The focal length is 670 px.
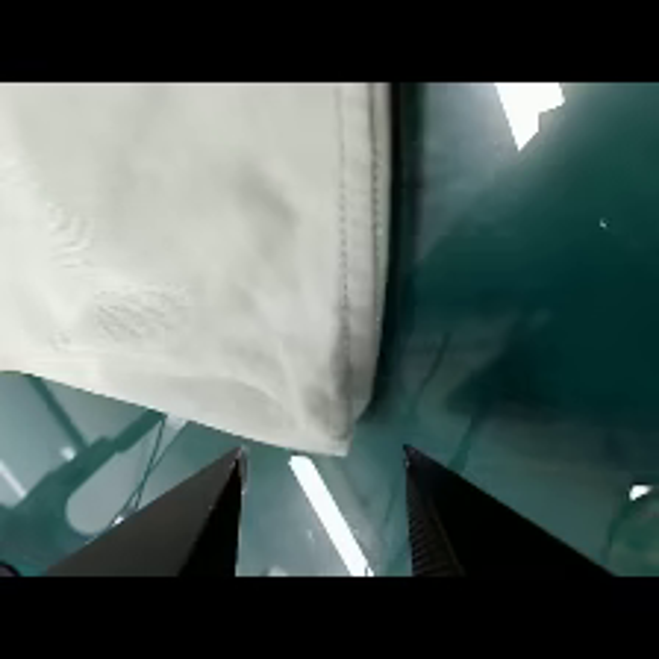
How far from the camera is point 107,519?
1.304ft

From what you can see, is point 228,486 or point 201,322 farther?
point 201,322

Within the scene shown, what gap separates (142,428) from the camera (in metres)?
0.309

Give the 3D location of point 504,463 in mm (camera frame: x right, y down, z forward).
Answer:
(64, 28, 197)

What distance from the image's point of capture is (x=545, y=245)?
15.4 cm

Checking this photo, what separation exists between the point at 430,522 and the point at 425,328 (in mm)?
64

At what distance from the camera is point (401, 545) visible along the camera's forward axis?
0.249m

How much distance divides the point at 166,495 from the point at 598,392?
108 mm

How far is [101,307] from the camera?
0.752ft

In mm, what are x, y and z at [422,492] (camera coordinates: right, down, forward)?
(29, 27, 144)

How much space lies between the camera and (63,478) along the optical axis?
1.308 feet

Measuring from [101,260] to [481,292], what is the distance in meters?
0.127

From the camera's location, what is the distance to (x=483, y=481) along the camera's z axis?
0.206 meters

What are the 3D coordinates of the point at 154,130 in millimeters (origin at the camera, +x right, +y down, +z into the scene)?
(-36, -64, 183)

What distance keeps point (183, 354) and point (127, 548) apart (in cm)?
11.2

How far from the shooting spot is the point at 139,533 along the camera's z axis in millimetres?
118

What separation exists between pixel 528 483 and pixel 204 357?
0.346ft

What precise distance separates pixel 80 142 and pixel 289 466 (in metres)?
0.136

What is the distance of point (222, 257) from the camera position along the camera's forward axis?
195 millimetres

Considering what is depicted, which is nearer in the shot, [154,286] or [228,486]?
[228,486]
